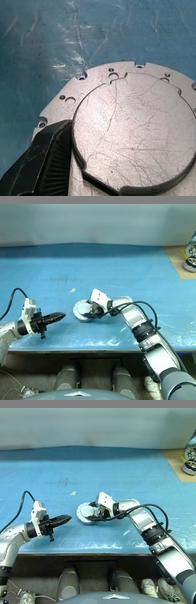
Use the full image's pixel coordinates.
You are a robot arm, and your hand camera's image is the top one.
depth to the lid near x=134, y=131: 95mm.
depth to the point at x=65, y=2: 239mm.
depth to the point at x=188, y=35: 210mm.
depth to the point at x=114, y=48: 198mm.
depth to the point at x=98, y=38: 205mm.
